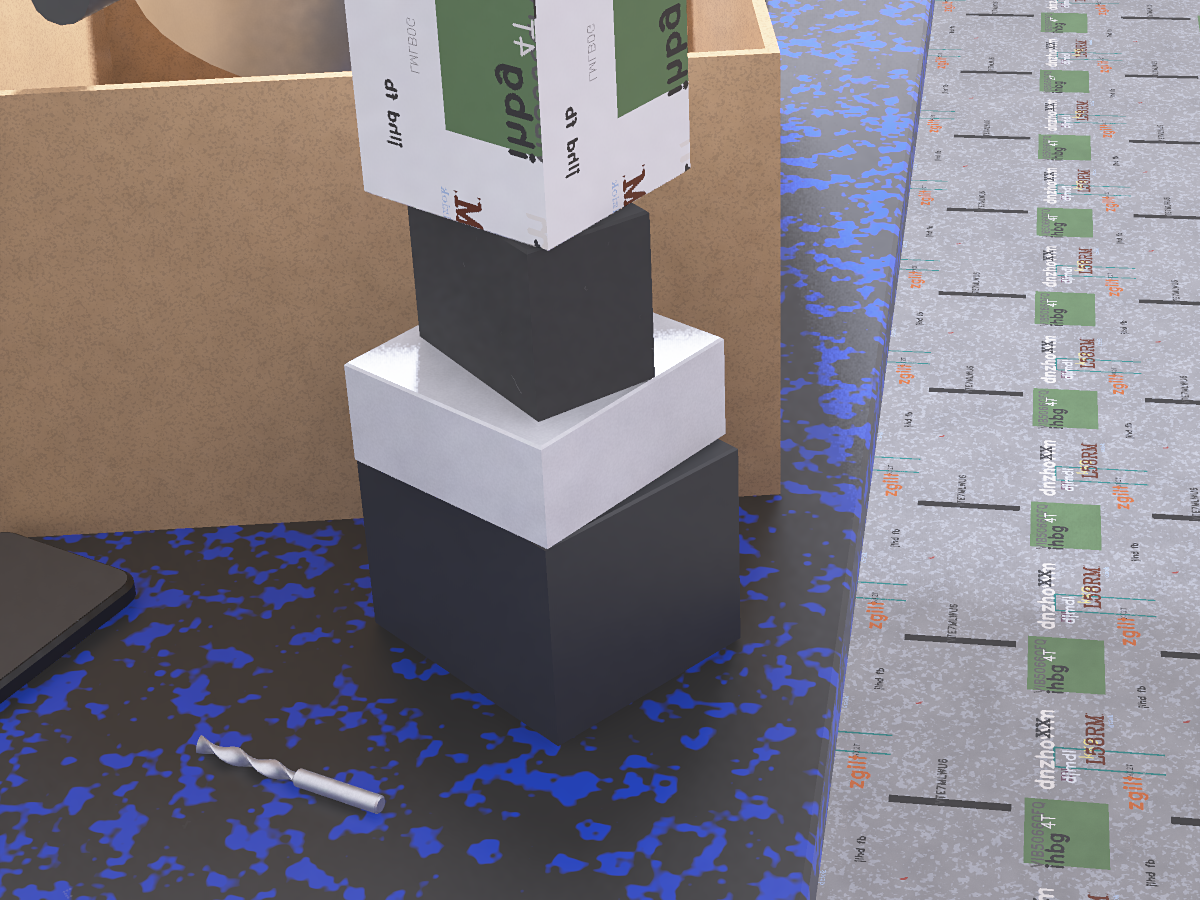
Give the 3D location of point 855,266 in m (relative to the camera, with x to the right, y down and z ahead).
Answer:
(0.110, -0.079, 0.979)

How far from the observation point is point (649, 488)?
0.693 meters

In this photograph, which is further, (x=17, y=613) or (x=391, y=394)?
(x=17, y=613)

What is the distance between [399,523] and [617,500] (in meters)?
0.082

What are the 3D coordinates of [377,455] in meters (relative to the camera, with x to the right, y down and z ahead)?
(-0.069, 0.002, 0.704)

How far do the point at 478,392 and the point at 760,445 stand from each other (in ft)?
0.552

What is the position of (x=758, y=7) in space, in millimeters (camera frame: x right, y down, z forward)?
(54, -151, 774)

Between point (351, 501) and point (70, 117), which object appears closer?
point (70, 117)

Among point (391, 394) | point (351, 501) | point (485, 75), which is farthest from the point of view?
point (351, 501)

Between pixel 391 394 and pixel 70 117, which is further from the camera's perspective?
pixel 70 117

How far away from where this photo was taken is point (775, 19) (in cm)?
123.7

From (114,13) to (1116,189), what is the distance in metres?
2.050

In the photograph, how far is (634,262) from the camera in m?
0.654

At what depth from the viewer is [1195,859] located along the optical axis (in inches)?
73.31

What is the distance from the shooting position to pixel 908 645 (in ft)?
6.987

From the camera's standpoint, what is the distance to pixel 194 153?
74.7 centimetres

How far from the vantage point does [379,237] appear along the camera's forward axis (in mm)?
766

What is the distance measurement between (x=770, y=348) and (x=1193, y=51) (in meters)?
2.747

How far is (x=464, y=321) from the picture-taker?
676mm

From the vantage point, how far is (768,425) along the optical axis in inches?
31.90

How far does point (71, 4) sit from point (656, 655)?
0.931 feet

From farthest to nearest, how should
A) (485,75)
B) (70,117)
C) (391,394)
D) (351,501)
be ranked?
(351,501)
(70,117)
(391,394)
(485,75)

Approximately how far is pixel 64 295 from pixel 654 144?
234 millimetres
